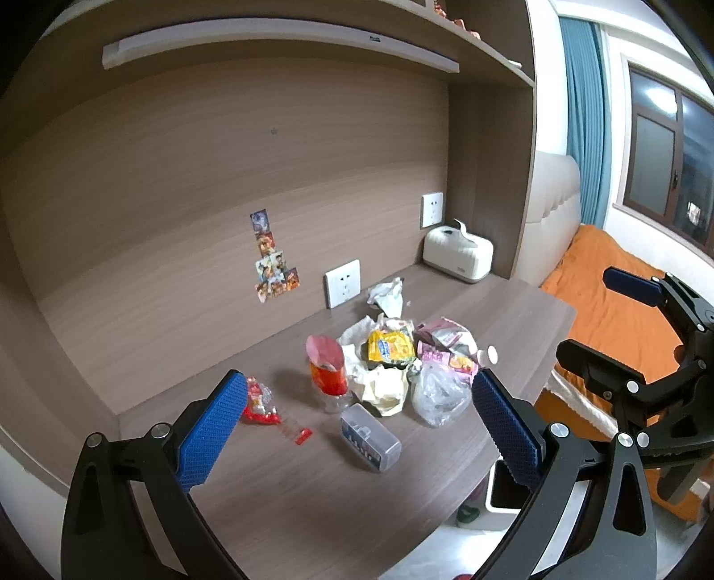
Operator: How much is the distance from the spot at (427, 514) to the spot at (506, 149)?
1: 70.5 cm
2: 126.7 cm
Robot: 1
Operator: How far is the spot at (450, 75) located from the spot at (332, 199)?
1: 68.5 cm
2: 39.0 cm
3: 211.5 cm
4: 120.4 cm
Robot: 2
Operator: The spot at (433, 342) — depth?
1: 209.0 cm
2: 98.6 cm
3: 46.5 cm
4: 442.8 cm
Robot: 3
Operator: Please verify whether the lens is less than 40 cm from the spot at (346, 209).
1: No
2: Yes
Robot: 1
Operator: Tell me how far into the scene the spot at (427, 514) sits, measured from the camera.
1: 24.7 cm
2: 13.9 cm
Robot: 1
